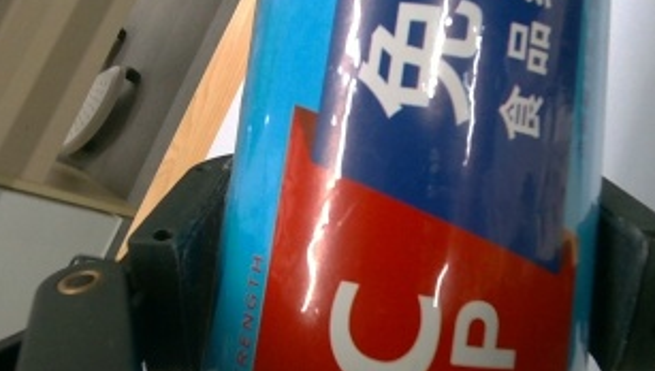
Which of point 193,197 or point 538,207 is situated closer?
point 538,207

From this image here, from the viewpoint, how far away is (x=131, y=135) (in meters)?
1.609

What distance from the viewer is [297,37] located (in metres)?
0.066

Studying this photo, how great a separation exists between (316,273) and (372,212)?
0.43 inches

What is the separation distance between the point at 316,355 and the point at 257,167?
0.089 ft

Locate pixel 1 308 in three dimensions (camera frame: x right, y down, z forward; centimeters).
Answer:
(-82.9, 31.0, 120.6)

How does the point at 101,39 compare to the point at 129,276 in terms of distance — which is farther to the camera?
the point at 101,39

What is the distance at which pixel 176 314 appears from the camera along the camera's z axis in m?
0.074

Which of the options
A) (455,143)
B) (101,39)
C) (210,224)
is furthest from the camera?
(101,39)

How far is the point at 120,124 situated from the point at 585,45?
179.9cm

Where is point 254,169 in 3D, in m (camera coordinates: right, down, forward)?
(-0.011, -0.002, 0.069)

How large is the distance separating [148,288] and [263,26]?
45 mm

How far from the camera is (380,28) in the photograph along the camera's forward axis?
0.201 feet

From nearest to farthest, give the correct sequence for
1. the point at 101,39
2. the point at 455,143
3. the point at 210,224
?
the point at 455,143 → the point at 210,224 → the point at 101,39

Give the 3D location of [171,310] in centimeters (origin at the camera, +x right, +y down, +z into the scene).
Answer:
(-2.4, 2.0, 7.4)

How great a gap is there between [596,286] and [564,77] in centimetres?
3.8

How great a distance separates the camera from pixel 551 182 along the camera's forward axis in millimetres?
63

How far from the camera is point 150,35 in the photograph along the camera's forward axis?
1.752 metres

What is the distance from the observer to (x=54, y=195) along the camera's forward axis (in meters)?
1.243

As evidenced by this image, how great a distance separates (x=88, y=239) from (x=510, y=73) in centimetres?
144.7

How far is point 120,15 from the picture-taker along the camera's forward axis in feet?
4.142

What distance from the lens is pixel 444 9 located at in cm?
6.0
